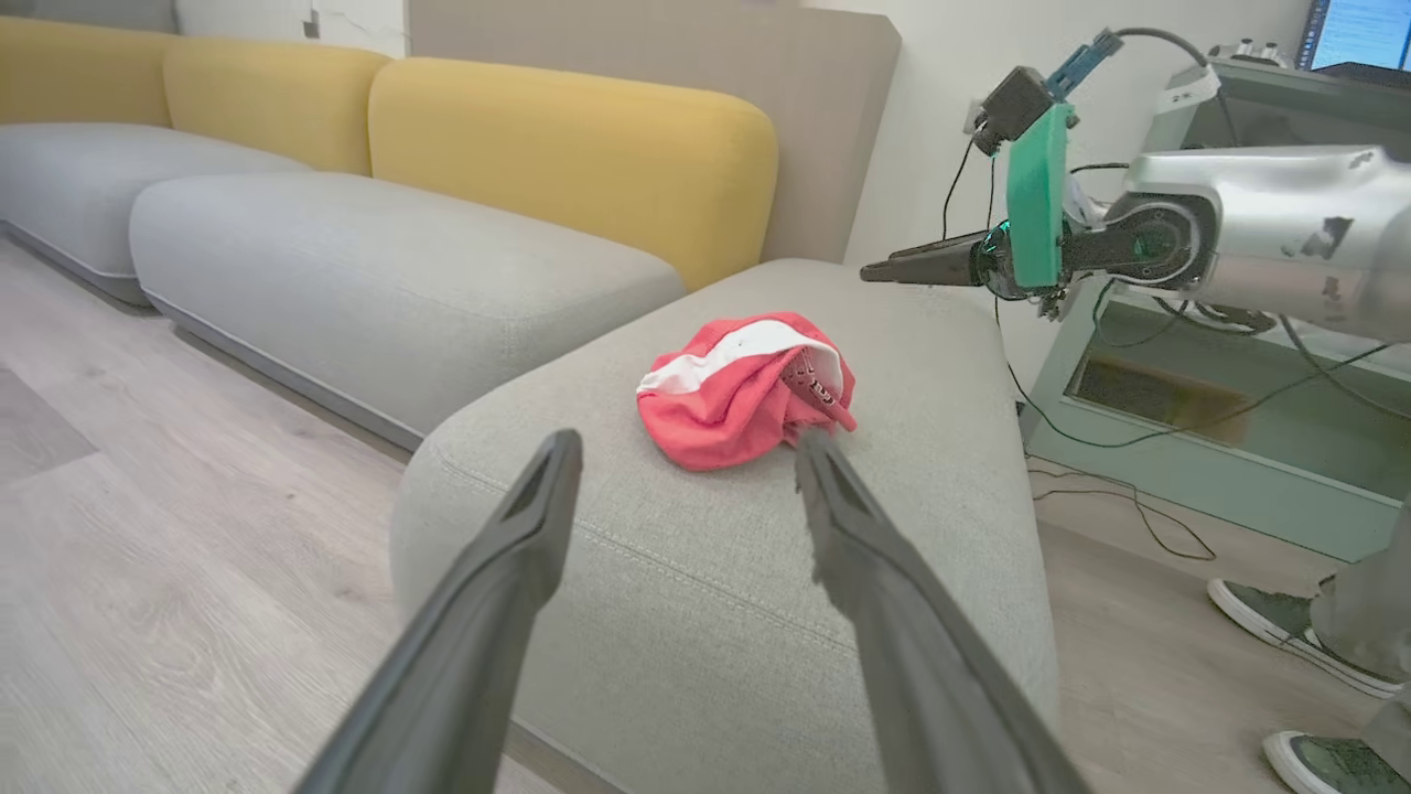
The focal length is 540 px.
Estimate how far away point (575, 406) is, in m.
0.505
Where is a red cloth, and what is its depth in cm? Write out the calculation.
Location: (752, 387)
Endpoints: (642, 417), (841, 358)
Apparent span = √((841 - 642)² + (417 - 358)²) = 208 px
Actual span ≈ 17.0 cm
Distance from the camera = focal length × actual span / apparent span = 540 × 17.0 / 208 = 44.1 cm
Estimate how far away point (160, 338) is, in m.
1.176
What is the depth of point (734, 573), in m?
0.373
